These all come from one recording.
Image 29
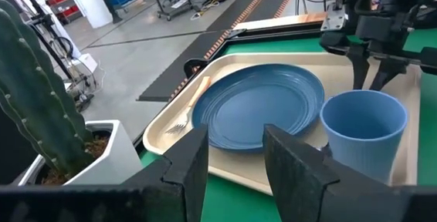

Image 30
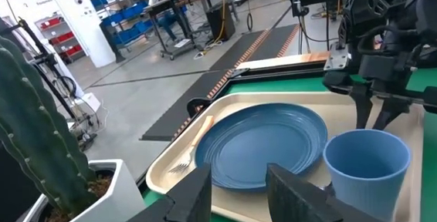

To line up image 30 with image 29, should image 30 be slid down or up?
up

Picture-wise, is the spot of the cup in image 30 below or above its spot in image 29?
below

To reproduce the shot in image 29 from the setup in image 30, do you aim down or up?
down

